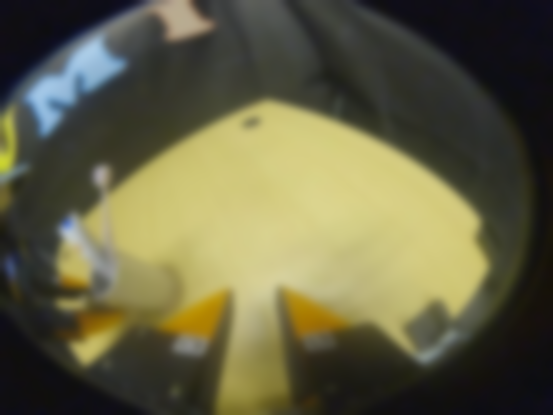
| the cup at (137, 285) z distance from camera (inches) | 5.9 |
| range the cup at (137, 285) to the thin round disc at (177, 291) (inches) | 3.0 |
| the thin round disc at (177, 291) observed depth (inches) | 8.5 |
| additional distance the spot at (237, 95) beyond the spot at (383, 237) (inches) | 11.0 |
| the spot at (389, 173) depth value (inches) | 10.9 |
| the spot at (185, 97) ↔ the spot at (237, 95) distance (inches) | 6.7 |
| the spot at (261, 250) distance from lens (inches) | 9.7 |
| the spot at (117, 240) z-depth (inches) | 12.5 |
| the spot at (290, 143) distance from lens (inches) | 14.8 |
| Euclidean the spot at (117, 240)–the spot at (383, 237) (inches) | 21.1 |
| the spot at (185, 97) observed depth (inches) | 16.2 |
